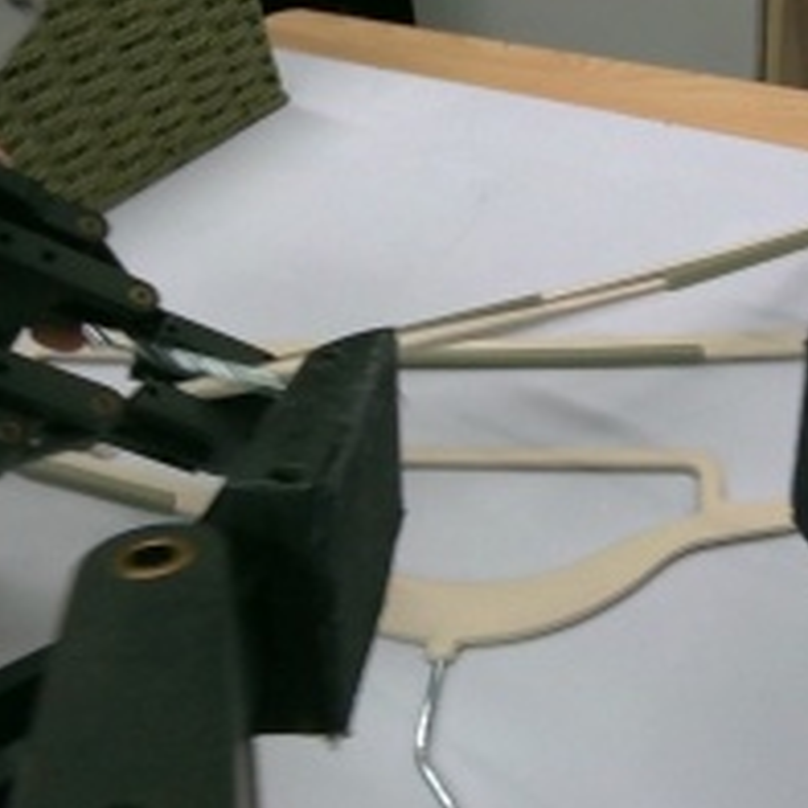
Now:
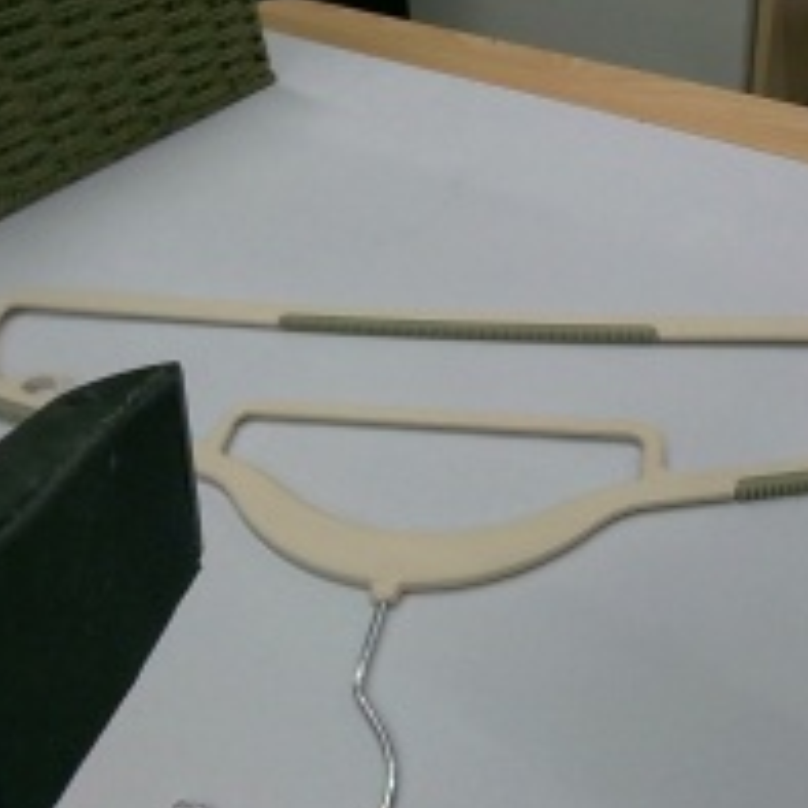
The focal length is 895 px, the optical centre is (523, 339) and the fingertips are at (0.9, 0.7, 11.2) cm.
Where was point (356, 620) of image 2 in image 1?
[414, 682]
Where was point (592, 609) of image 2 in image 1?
[659, 657]
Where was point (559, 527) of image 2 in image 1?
[619, 569]
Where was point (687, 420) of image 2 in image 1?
[741, 446]
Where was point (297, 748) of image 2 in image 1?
out of view
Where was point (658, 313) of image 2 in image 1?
[703, 330]
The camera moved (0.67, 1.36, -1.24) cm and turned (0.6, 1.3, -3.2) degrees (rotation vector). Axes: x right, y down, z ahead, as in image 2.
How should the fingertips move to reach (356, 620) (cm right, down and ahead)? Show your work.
Same point in image 1: (414, 682)
Lens distortion: small
Corrected for the turn = (414, 682) rotated by (-0.6, -1.3, 3.2) degrees = (373, 687)
Disparity in y = 687 - 620 = 67 px
Pixels from centre = 687 - 339 = 348 px
Depth = (focal length * move down - pixels from centre * move ahead) / disparity = (895 * 1.36 - 348 * (-1.24)) / 67 = (1217.2 - (-431.52)) / 67 = 1648.72 / 67 = 24.6 cm
Right of the camera = (x - centre x) * depth / focal length = (356 - 523) * 24.6 / 895 = -4.6 cm
Down from the camera = (y - centre y) * depth / focal length = (620 - 339) * 24.6 / 895 = 7.7 cm
From the fingertips = (right, down, depth) - fingertips = (-4.6, 7.7, 24.6) - (0.9, 0.7, 11.2) = (-5.5, 7.0, 13.4) cm
Between the fingers? no
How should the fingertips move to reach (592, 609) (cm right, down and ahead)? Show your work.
Same point in image 1: (659, 657)
Lens distortion: small
Corrected for the turn = (659, 657) rotated by (-0.6, -1.3, 3.2) degrees = (621, 673)
Disparity in y = 673 - 609 = 64 px
Pixels from centre = 673 - 339 = 334 px
Depth = (focal length * move down - pixels from centre * move ahead) / disparity = (895 * 1.36 - 334 * (-1.24)) / 64 = (1217.2 - (-414.16)) / 64 = 1631.36 / 64 = 25.5 cm
Right of the camera = (x - centre x) * depth / focal length = (592 - 523) * 25.5 / 895 = 2.0 cm
Down from the camera = (y - centre y) * depth / focal length = (609 - 339) * 25.5 / 895 = 7.7 cm
From the fingertips = (right, down, depth) - fingertips = (2.0, 7.7, 25.5) - (0.9, 0.7, 11.2) = (1.1, 7.0, 14.3) cm
Between the fingers? no
